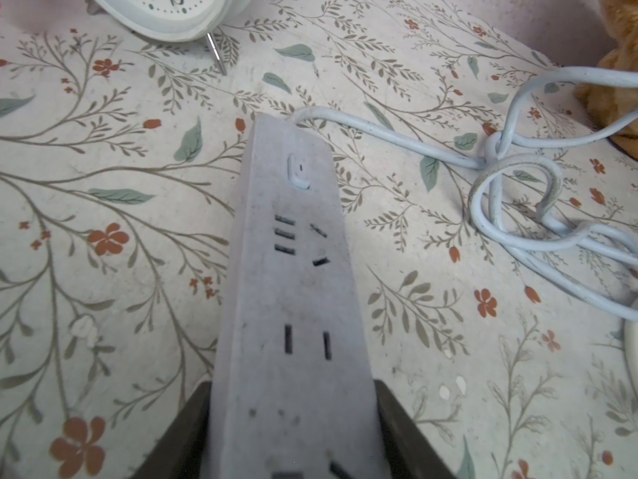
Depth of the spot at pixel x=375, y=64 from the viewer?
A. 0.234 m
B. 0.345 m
A
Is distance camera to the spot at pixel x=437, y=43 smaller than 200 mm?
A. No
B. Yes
A
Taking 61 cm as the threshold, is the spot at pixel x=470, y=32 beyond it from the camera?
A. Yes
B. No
B
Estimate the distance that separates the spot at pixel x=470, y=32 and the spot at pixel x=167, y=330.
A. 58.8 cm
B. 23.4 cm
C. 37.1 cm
C
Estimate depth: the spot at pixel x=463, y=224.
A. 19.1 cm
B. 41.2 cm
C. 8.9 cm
A
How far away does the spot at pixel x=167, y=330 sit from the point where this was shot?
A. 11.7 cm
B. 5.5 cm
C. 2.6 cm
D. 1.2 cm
A
